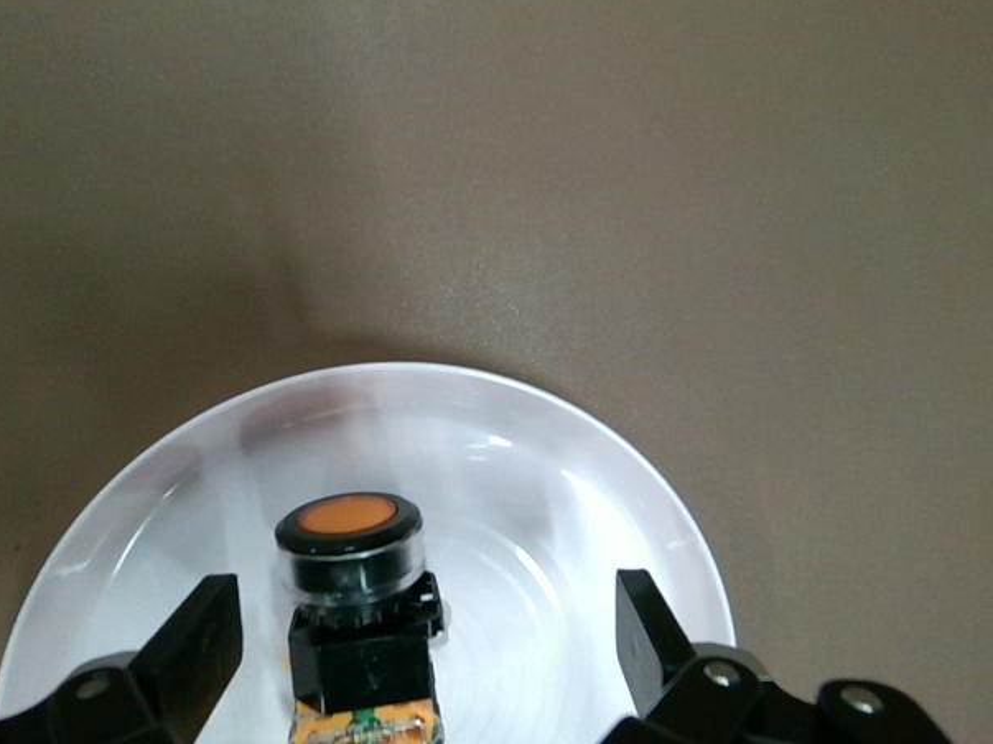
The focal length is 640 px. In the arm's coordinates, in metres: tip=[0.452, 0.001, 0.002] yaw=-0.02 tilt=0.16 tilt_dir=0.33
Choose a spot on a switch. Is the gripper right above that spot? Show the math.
Switch: pixel (351, 604)
Spot straight below the gripper: (427, 583)
Error right in the image ~ -0.018 m
Error up in the image ~ 0.005 m (measured parallel to the ground, though from here the point appears below the landing spot)
Image right, in the arm's axes = (cos(yaw), sin(yaw)) = (cos(-0.02), sin(-0.02)) = (1.000, -0.020)
Image up, in the arm's axes = (-sin(yaw), cos(yaw)) = (0.020, 1.000)
Move = error right * image right + error up * image up = -0.018 * (1.000, -0.020) + 0.005 * (0.020, 1.000) = (-0.018, 0.005) m
New position = tip + move = (0.452, 0.001) + (-0.018, 0.005) = (0.434, 0.006) m
Distance to move = sqrt((-0.018)**2 + 0.005**2) = 0.019 m
Lined up (within 0.02 m)? 0.019 < 0.02, so yes
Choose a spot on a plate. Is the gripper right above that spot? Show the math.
Plate: pixel (596, 479)
Spot straight below the gripper: (427, 583)
Error right in the image ~ 0.047 m
Error up in the image ~ 0.024 m
Image right, in the arm's axes = (cos(yaw), sin(yaw)) = (cos(-0.02), sin(-0.02)) = (1.000, -0.020)
Image up, in the arm's axes = (-sin(yaw), cos(yaw)) = (0.020, 1.000)
Move = error right * image right + error up * image up = 0.047 * (1.000, -0.020) + 0.024 * (0.020, 1.000) = (0.047, 0.023) m
New position = tip + move = (0.452, 0.001) + (0.047, 0.023) = (0.499, 0.024) m
Distance to move = sqrt(0.047**2 + 0.023**2) = 0.052 m
Lined up (within 0.02 m)? 0.052 >= 0.02, so no
